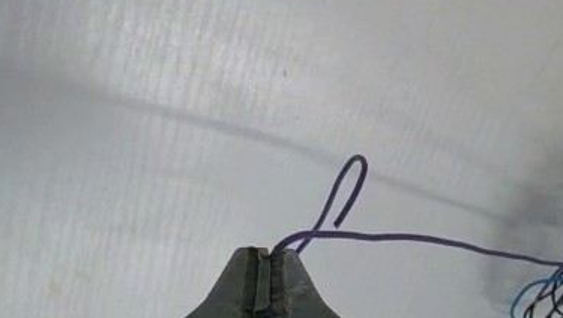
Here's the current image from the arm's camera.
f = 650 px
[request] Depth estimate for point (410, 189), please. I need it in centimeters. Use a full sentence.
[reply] Point (410, 189) has a depth from the camera of 28.9 cm.
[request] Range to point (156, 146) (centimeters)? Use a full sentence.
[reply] Measured from the camera, point (156, 146) is 23.9 cm away.
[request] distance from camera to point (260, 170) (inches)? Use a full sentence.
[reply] The camera sees point (260, 170) at a depth of 10.2 in.
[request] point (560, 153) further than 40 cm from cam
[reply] no
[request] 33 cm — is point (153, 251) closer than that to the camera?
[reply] yes
